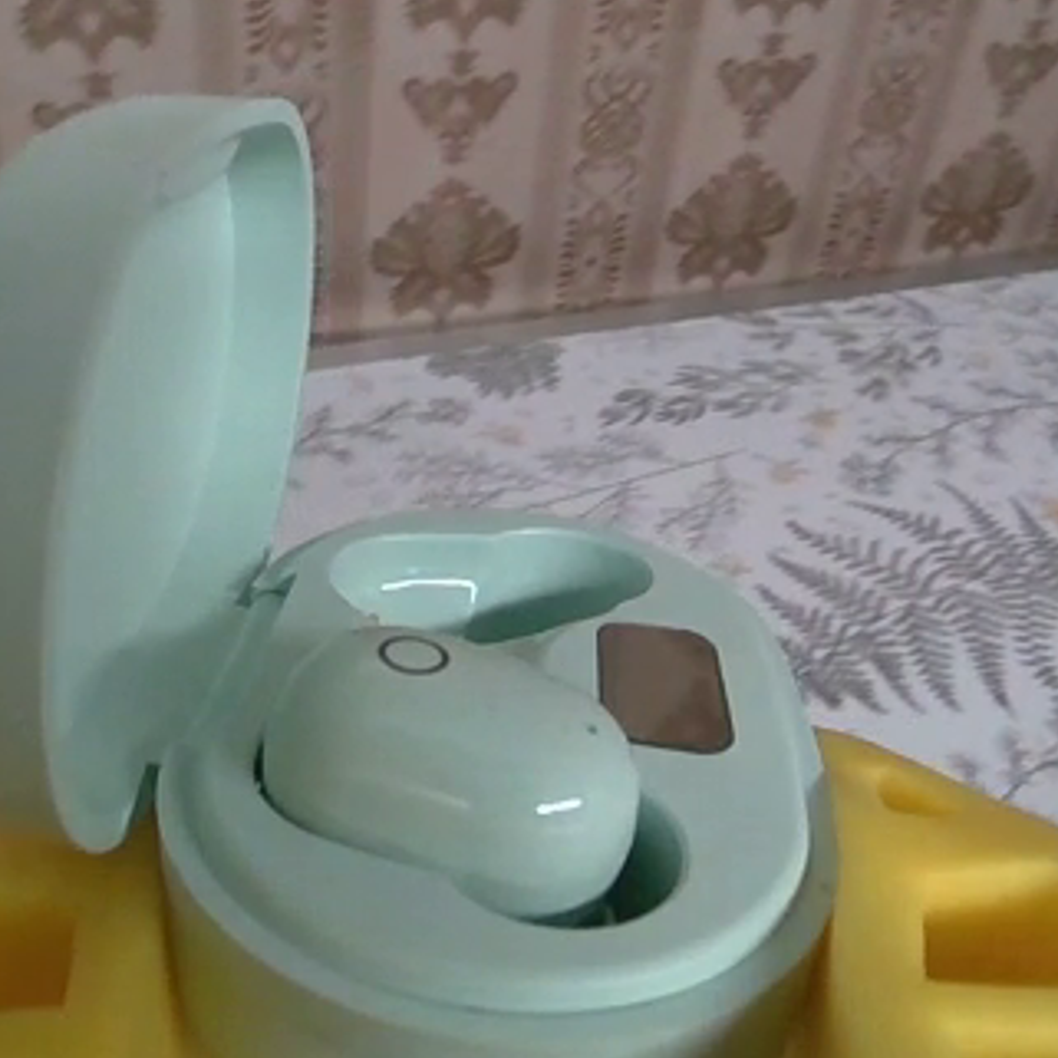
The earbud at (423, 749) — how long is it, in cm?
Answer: 2.1 centimetres
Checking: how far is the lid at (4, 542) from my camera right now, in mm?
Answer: 58 millimetres
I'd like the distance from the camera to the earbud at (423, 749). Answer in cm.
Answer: 6.7 centimetres
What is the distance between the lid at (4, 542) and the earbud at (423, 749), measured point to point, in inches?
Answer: 0.9 inches
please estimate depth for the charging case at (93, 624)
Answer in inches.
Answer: 3.1 inches
